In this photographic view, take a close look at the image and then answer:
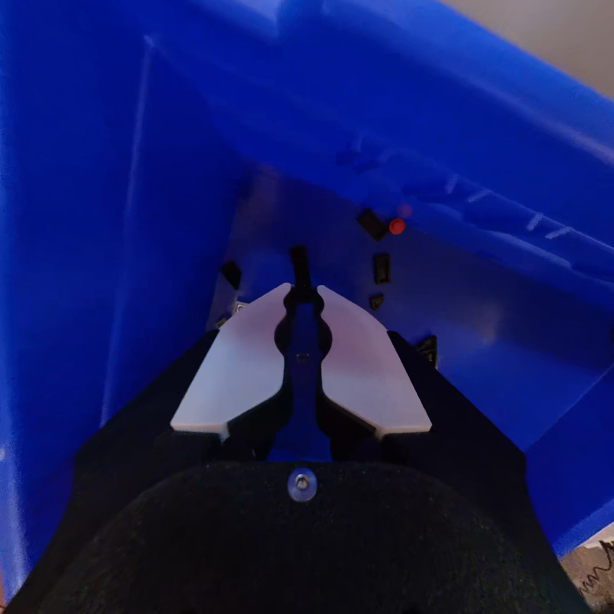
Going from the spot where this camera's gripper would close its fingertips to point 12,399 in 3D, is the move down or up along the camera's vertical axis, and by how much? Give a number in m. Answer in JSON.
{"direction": "down", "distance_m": 0.027}

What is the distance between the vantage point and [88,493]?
50mm

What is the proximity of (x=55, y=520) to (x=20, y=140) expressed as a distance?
10.2cm

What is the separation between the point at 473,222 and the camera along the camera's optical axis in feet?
0.275

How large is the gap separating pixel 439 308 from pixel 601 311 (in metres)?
0.100

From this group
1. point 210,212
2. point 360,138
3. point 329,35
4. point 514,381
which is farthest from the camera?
point 514,381

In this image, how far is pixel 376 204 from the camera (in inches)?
4.51

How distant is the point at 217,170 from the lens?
93 millimetres

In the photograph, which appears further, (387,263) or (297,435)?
(297,435)

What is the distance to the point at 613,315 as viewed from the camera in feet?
0.517

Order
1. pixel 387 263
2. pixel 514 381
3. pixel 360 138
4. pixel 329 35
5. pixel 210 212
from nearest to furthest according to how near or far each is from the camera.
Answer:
1. pixel 329 35
2. pixel 360 138
3. pixel 210 212
4. pixel 387 263
5. pixel 514 381

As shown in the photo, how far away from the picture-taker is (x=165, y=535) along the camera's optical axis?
0.139ft

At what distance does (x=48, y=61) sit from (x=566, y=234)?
0.102 meters

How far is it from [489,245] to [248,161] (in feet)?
0.362

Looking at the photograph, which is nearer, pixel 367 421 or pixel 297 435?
pixel 367 421

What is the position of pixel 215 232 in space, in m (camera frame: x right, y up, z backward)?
(-0.040, 0.033, -0.113)

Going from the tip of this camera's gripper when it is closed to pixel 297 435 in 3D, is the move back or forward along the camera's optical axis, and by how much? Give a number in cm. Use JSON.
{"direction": "forward", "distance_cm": 4.8}

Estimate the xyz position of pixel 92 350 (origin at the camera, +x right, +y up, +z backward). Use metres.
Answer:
(-0.054, -0.011, -0.065)

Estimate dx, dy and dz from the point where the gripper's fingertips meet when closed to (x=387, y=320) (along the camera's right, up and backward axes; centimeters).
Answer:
(5.0, -1.8, -1.2)

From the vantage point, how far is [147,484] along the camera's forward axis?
2.04 inches

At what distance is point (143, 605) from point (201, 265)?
99 mm

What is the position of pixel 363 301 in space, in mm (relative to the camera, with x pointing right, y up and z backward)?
(33, 3, -150)

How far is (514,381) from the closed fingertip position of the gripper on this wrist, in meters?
0.158

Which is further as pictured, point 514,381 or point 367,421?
point 514,381

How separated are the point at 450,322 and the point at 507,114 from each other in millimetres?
143

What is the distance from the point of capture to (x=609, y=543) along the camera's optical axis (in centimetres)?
162.6

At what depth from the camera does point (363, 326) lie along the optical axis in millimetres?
97
